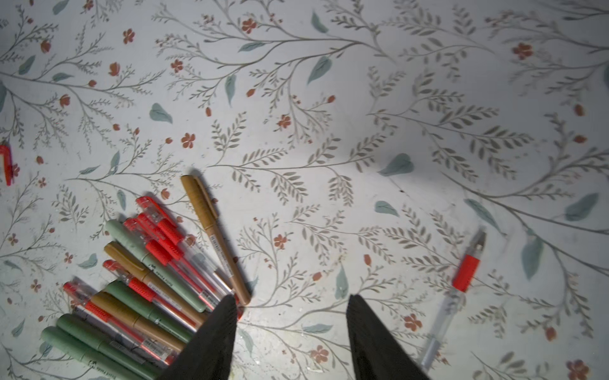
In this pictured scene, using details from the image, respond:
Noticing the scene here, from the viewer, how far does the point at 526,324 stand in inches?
7.10

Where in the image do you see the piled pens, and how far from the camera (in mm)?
[141, 282], 224 mm

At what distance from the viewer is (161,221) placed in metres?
0.224

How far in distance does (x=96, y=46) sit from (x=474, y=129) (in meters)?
0.419

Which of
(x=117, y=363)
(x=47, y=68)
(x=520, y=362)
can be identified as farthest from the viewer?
(x=47, y=68)

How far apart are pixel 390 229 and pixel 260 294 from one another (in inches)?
5.52

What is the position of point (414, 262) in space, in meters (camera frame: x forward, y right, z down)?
(0.195, 0.109, 0.065)

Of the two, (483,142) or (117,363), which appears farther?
(117,363)

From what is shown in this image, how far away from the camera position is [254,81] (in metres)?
0.225

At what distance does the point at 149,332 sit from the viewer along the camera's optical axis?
219 millimetres

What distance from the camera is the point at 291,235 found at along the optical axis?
213 millimetres

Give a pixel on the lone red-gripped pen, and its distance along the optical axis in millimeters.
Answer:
(466, 273), 181 millimeters

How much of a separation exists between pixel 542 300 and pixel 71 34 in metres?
0.556

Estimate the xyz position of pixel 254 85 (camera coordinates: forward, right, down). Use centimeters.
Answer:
(22.5, -4.2, -10.0)

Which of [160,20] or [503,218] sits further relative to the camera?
[160,20]

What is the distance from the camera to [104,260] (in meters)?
0.242

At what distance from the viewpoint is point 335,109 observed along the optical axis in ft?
0.695

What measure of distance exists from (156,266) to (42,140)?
21.4 cm

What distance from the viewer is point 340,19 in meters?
0.215
